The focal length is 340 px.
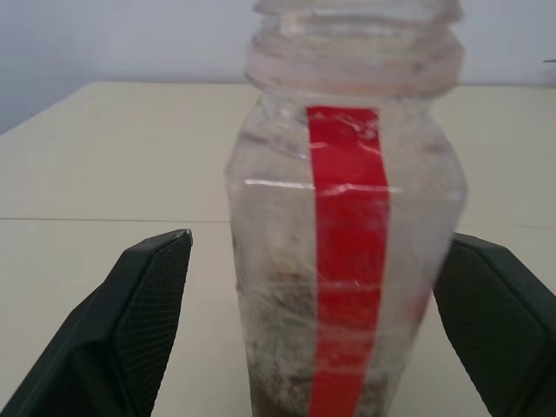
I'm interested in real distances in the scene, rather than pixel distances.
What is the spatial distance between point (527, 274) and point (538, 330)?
0.046ft

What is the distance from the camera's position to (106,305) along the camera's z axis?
6.1 cm

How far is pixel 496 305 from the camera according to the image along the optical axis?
0.068 meters

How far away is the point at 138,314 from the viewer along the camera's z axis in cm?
6.4

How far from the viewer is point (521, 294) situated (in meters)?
0.064

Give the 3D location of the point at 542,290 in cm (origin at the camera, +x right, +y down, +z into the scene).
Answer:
(5.1, 1.5, 6.5)

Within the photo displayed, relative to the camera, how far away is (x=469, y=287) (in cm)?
7.6

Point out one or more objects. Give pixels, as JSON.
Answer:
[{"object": "bottle", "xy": [347, 244]}]

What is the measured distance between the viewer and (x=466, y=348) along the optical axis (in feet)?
0.249

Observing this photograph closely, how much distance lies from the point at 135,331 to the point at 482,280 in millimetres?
71

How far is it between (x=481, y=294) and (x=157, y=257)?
0.070m

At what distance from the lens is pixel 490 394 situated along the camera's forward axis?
0.068 m

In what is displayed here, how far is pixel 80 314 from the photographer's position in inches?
2.39

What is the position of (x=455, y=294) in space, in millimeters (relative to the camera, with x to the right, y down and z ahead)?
(42, 20, 80)
